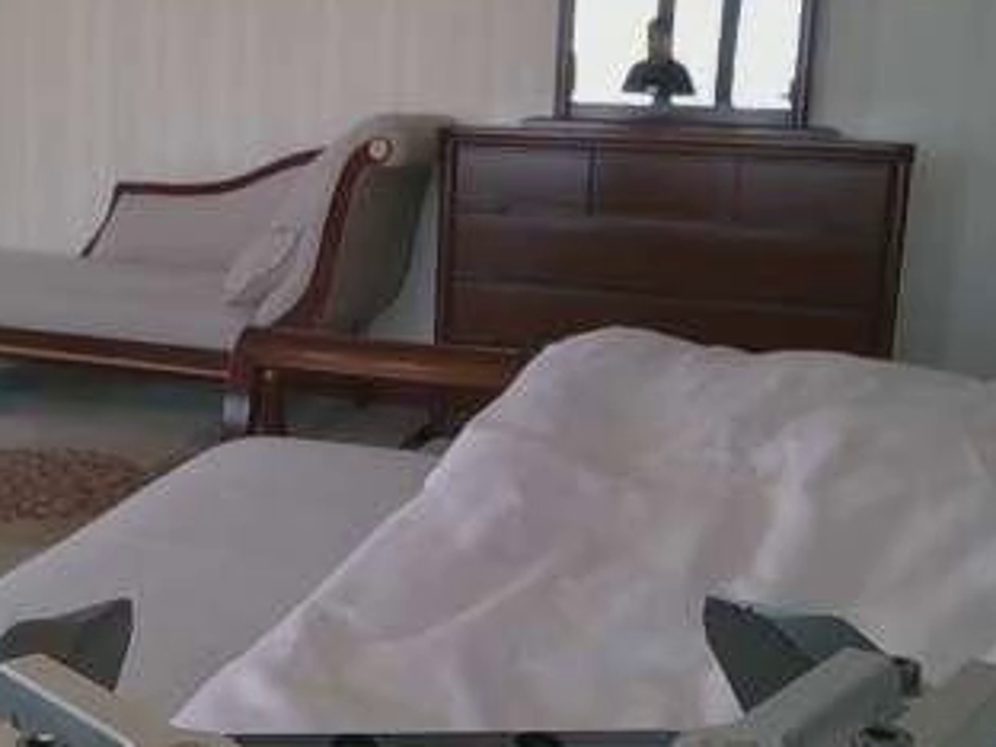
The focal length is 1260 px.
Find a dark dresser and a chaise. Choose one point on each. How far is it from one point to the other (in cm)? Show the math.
Dark dresser: at (726, 237), depth ≈ 314.3 cm
Chaise: at (301, 241), depth ≈ 325.7 cm
Difference across the image ≈ 106.4 cm
Depth difference = 325.7 - 314.3 = 11.4 cm
Straight-line distance = sqrt(difference across the image^2 + depth difference^2) = sqrt(106.4^2 + 11.4^2) = 107.0 cm
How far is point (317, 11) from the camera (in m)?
3.855
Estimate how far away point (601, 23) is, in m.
3.586
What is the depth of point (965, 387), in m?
1.553
